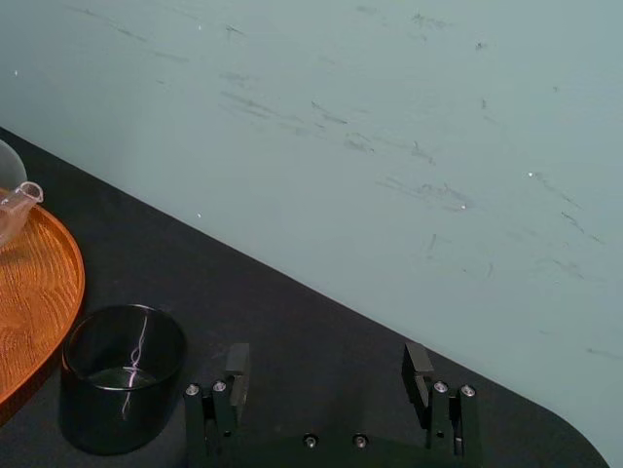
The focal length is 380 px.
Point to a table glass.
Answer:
(122,374)

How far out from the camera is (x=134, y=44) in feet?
1.367

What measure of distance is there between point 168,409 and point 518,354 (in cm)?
34.6

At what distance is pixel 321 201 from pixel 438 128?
0.447 ft

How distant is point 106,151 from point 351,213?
12.48 inches

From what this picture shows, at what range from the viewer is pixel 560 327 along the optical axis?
37.9 cm

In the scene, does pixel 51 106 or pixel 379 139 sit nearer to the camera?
pixel 379 139

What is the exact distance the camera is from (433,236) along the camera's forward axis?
0.387 metres

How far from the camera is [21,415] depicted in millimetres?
220

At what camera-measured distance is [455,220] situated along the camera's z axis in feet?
1.234

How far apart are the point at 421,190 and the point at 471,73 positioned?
0.363ft

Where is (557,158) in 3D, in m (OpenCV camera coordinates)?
(0.213, -0.071, 0.333)

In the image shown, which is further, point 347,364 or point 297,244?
point 297,244

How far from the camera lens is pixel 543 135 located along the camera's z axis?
33.0cm

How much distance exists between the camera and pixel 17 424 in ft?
0.708

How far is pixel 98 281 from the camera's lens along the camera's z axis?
0.331 m

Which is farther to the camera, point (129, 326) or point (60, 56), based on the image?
point (60, 56)

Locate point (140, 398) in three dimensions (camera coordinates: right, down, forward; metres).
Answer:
(-0.092, 0.084, 0.202)
